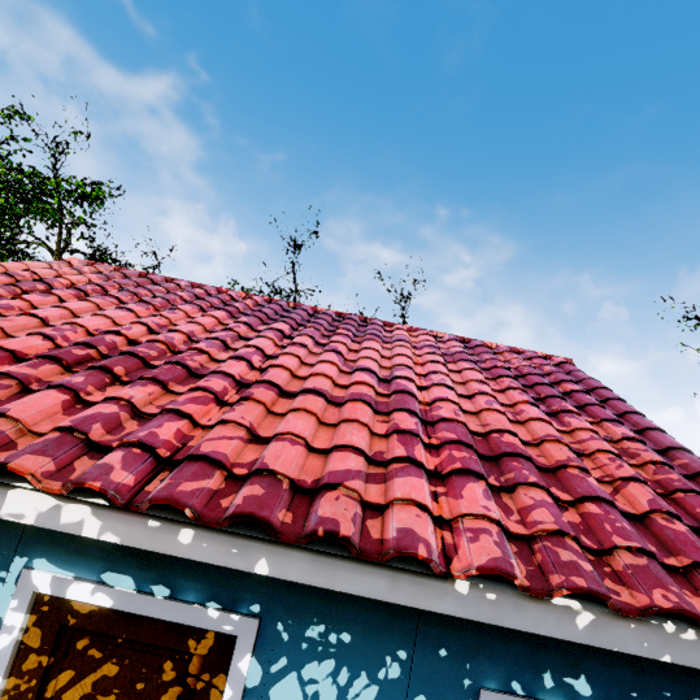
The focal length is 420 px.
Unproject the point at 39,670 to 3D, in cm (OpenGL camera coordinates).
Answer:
(-216, -225, -297)

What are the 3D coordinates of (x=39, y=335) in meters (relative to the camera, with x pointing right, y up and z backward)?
(-3.33, 0.15, -4.59)

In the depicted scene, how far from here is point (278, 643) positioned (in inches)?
117

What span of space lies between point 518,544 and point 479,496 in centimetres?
41

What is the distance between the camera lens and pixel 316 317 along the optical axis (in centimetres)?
769

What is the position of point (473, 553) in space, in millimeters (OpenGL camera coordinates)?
(775, -1277, -2563)

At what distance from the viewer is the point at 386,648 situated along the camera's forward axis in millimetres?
2970

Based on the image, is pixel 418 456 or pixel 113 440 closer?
pixel 113 440

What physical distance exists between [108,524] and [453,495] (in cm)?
235

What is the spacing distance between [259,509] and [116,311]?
4408mm

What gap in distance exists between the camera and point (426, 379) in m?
5.63

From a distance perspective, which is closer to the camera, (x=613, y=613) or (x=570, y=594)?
(x=613, y=613)

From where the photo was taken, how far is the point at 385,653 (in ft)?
9.72

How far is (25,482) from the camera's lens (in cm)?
269

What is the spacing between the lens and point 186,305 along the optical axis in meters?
6.66

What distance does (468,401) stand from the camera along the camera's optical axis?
5178mm

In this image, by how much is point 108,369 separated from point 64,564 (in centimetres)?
170

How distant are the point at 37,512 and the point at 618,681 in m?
4.10

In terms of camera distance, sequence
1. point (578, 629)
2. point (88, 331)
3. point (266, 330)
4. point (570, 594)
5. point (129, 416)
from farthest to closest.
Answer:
point (266, 330)
point (88, 331)
point (129, 416)
point (570, 594)
point (578, 629)

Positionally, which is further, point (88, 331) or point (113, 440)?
point (88, 331)

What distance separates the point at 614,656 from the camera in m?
2.94

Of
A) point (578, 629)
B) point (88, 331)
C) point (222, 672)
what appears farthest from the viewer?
point (88, 331)

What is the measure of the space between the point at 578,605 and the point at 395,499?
4.15 ft
